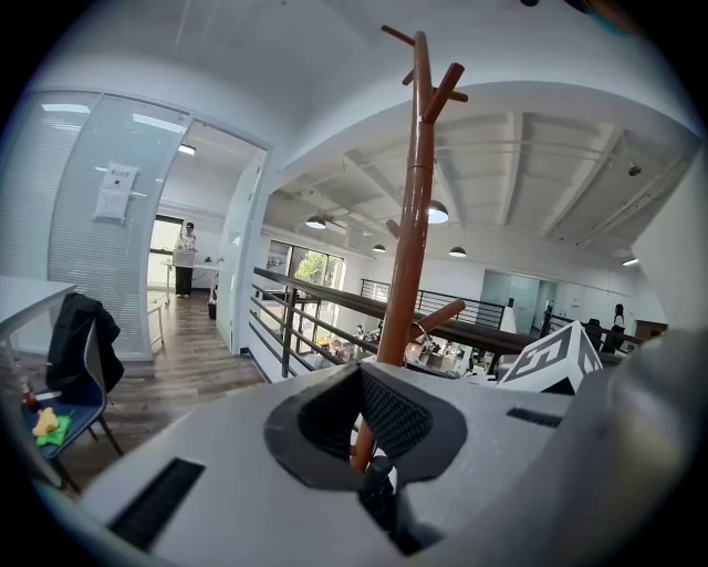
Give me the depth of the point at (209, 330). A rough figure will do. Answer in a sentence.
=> Relative to the camera, the point at (209, 330) sits at a depth of 1.9 metres.
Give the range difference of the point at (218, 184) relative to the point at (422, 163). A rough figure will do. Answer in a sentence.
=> Relative to the point at (422, 163), the point at (218, 184) is further back by 2.9 metres.
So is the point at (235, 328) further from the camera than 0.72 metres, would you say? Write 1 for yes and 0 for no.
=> 1
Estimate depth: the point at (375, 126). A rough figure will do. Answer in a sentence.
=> Measured from the camera, the point at (375, 126) is 0.9 metres away.
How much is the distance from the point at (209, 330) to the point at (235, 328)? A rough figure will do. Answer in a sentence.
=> The Euclidean distance from the point at (209, 330) to the point at (235, 328) measures 0.9 metres.
